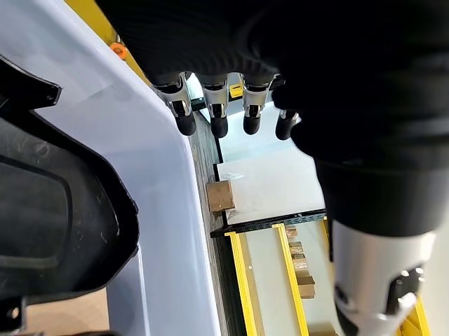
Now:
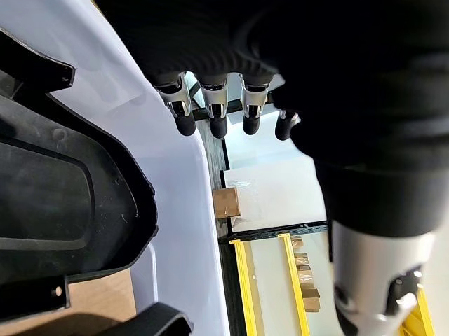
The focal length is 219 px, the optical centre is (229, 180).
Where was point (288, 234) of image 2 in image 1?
[282, 224]
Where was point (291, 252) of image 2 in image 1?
[286, 241]
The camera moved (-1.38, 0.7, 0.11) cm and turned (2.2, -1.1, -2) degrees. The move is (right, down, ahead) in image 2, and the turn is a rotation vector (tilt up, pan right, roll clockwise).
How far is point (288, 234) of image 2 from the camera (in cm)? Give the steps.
In image 1: (282, 224)
Lens distortion: small
Corrected for the turn = (282, 224) rotated by (-2.2, 1.1, 2) degrees = (285, 235)
Parallax in x = 285 - 288 = -3 px, too small to triangulate
Depth: about 121.8 cm
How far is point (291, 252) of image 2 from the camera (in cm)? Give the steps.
In image 1: (286, 241)
Lens distortion: small
Corrected for the turn = (286, 241) rotated by (-2.2, 1.1, 2) degrees = (289, 253)
Parallax in x = 289 - 291 = -2 px, too small to triangulate
Depth: about 117.2 cm
